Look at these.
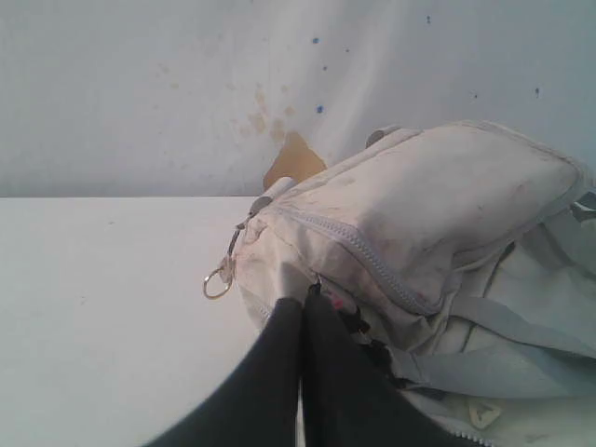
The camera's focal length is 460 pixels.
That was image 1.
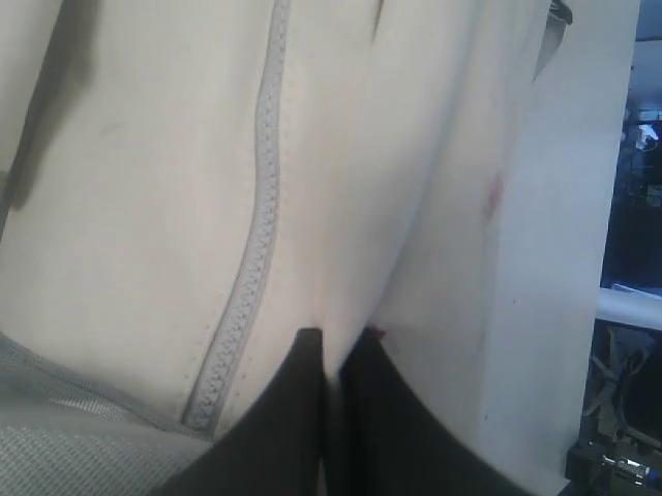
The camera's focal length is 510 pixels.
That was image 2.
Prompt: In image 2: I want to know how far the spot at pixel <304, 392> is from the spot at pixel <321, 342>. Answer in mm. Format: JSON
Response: {"result_mm": 19}

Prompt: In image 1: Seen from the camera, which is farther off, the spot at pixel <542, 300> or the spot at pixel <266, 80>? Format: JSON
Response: {"result": "spot at pixel <266, 80>"}

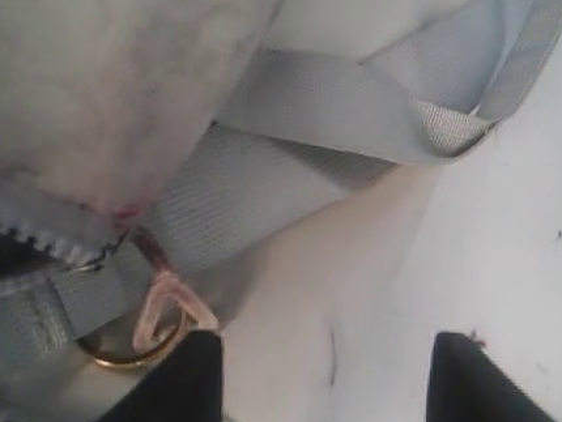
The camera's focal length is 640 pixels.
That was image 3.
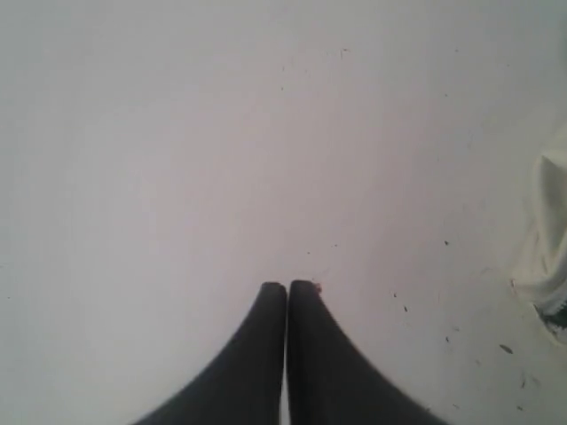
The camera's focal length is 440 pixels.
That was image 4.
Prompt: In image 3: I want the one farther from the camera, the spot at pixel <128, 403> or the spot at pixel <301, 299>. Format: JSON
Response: {"result": "spot at pixel <301, 299>"}

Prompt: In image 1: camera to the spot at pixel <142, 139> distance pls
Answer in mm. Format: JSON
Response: {"result_mm": 767}

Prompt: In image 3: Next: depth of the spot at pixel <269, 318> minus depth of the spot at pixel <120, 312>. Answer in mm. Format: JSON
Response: {"result_mm": 47}

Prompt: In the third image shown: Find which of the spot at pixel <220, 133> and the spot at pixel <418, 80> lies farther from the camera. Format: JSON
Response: {"result": "spot at pixel <418, 80>"}

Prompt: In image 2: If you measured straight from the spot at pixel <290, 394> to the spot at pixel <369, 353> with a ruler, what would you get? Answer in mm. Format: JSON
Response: {"result_mm": 21}

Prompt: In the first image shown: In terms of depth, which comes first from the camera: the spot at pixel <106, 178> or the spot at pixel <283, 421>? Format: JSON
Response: {"result": "spot at pixel <283, 421>"}

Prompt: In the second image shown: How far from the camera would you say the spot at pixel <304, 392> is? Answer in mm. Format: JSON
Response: {"result_mm": 87}

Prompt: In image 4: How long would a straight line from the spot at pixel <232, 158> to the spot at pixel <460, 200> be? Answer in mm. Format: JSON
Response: {"result_mm": 149}

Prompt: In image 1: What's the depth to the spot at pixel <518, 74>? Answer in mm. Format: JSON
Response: {"result_mm": 722}

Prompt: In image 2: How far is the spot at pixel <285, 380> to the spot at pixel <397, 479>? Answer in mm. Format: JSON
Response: {"result_mm": 31}

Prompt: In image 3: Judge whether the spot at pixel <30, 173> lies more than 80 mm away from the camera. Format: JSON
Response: {"result": true}

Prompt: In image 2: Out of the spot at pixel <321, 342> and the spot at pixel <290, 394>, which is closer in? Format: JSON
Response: {"result": "spot at pixel <290, 394>"}

